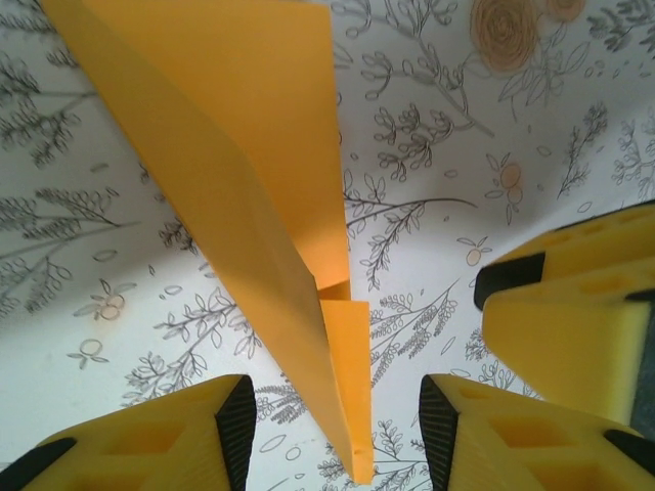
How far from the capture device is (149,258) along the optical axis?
0.131 m

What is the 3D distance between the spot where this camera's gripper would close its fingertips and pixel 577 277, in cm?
6.6

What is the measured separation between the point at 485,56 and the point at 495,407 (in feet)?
0.506

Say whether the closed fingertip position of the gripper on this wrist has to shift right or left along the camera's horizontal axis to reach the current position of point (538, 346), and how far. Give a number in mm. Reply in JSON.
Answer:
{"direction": "right", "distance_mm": 48}

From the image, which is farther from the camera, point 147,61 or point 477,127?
point 477,127

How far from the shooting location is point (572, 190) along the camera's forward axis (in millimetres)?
208

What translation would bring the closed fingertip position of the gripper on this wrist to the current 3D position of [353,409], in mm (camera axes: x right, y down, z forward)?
(7, 33, 69)

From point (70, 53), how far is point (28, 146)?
2.9 cm

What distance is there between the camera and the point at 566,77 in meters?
0.192

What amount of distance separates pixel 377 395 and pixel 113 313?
11.3 cm

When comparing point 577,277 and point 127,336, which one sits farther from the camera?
point 127,336

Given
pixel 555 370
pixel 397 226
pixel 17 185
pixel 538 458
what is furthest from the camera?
pixel 397 226

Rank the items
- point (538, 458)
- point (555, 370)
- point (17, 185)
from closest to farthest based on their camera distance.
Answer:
point (538, 458) < point (555, 370) < point (17, 185)

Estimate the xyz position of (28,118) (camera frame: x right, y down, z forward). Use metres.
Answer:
(-0.086, -0.036, 0.112)

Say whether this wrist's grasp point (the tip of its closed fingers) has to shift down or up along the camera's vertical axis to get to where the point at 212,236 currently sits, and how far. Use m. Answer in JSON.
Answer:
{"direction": "up", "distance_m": 0.037}

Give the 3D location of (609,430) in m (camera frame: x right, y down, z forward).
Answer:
(0.044, 0.029, 0.063)

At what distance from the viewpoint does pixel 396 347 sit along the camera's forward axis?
17.8cm

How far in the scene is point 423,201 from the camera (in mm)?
171

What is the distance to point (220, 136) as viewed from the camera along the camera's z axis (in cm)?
12.6

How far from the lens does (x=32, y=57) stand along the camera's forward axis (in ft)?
0.362

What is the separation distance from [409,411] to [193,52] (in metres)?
0.173

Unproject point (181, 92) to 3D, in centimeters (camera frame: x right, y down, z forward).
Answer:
(-4.7, -4.8, 12.4)

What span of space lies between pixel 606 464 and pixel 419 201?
12.5 centimetres

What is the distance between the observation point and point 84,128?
0.118 m

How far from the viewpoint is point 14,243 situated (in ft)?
0.380

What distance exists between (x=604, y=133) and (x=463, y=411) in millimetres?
207

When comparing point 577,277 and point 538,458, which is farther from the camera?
point 577,277
